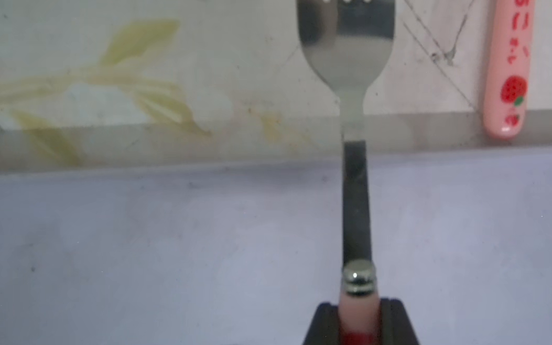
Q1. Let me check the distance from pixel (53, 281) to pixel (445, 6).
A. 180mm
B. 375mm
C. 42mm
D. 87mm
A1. A

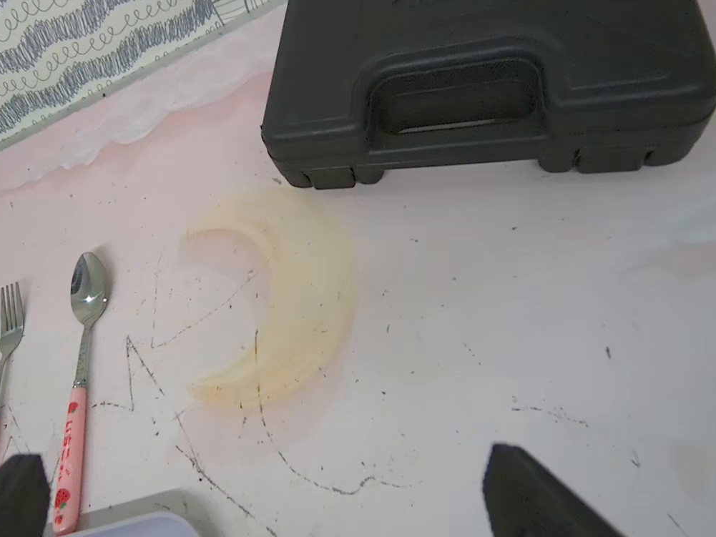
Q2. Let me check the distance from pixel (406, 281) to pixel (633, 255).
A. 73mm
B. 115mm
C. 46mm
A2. B

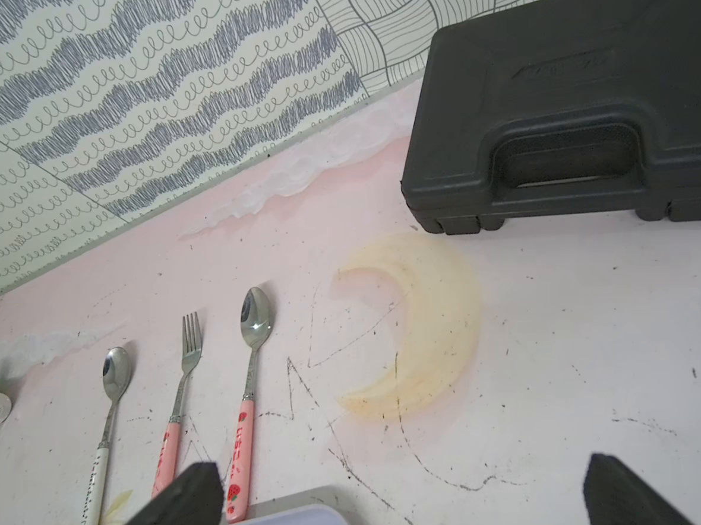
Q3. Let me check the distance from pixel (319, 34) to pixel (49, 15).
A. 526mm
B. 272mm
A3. B

